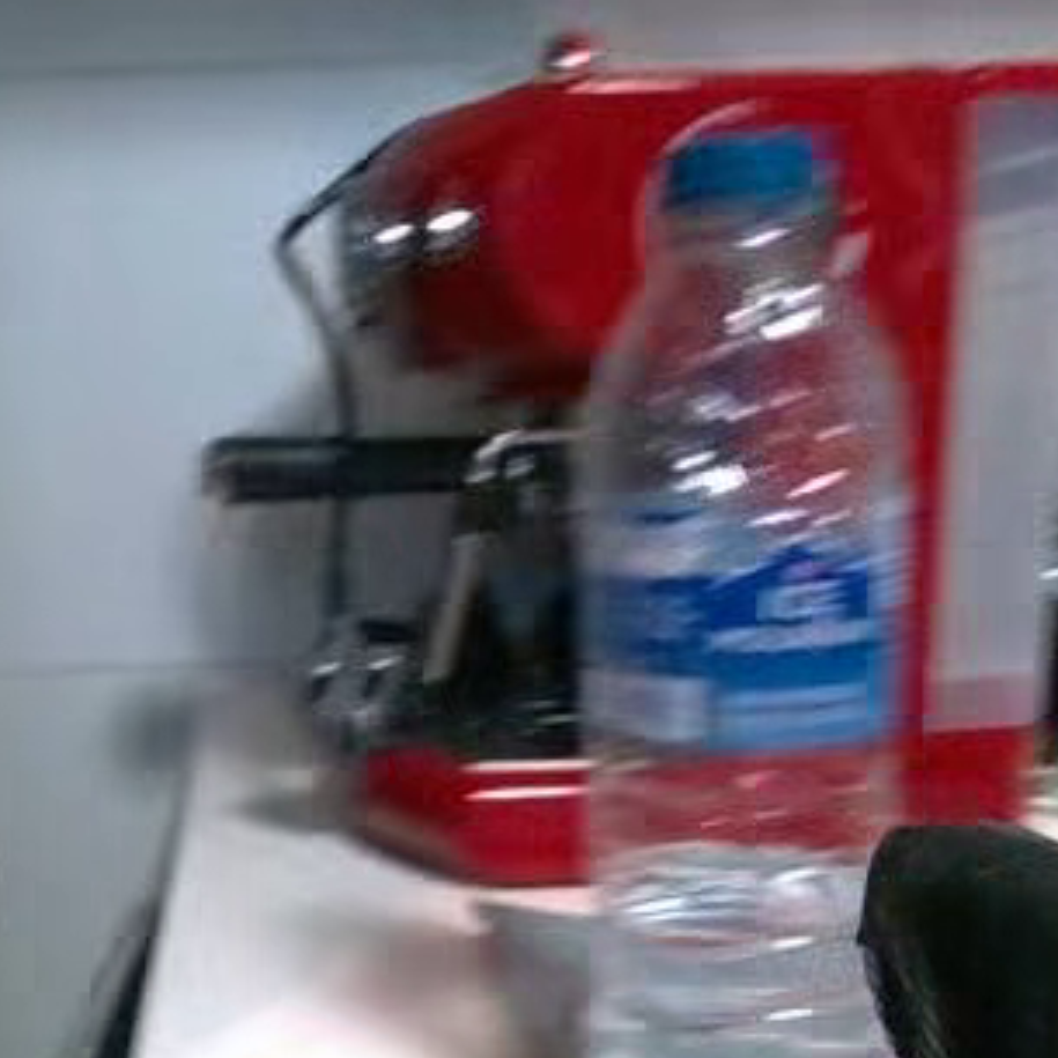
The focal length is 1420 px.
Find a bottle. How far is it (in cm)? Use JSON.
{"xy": [740, 532], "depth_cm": 25.7}
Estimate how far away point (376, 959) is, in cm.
43.3
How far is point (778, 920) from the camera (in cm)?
27.9
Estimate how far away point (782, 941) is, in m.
0.281
